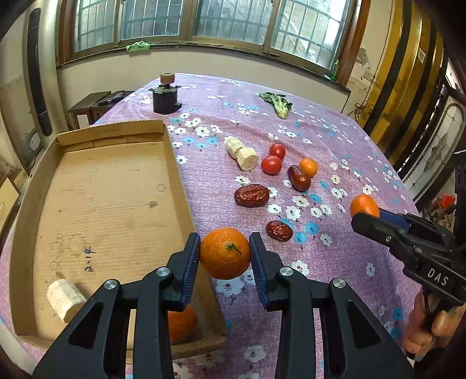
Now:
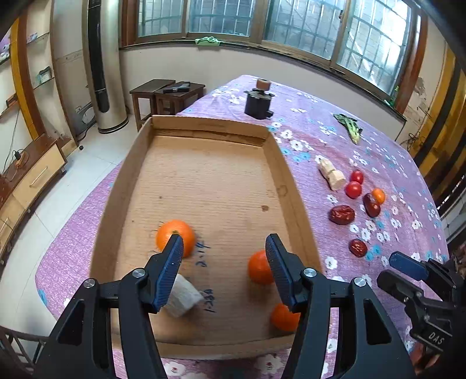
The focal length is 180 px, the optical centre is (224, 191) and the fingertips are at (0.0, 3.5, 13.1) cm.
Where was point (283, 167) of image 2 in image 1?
[171, 158]
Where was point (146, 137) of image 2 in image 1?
[53, 157]
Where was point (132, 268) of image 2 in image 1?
[43, 278]
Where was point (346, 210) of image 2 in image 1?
[253, 189]
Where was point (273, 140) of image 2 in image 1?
[166, 132]
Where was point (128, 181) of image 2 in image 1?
[35, 203]
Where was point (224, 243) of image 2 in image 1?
[106, 247]
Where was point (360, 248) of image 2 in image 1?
[279, 230]
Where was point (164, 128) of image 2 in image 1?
[69, 144]
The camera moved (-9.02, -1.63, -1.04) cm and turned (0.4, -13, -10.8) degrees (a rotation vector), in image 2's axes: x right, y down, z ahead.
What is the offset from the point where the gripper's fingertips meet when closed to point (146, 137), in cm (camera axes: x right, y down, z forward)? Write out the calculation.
Same point in image 1: (53, 157)
Lens distortion: too large to triangulate
Estimated depth ≈ 24.3 cm
Right of the camera ≈ -11.6 cm
Down from the camera ≈ -8.1 cm
From the fingertips = (right, down, depth) - fingertips = (-11.6, -8.1, 24.3) - (0.0, 3.5, 13.1) = (-11.6, -11.6, 11.2) cm
Is that point where the fingertips would close? no
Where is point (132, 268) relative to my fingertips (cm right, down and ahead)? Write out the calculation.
Same point in image 1: (43, 278)
Lens distortion: too large to triangulate
Estimated depth ≈ 14.7 cm
Right of the camera ≈ -8.9 cm
Down from the camera ≈ 7.4 cm
From the fingertips = (right, down, depth) - fingertips = (-8.9, 7.4, 14.7) - (0.0, 3.5, 13.1) = (-8.9, 3.9, 1.6) cm
Is that point where the fingertips would close? no
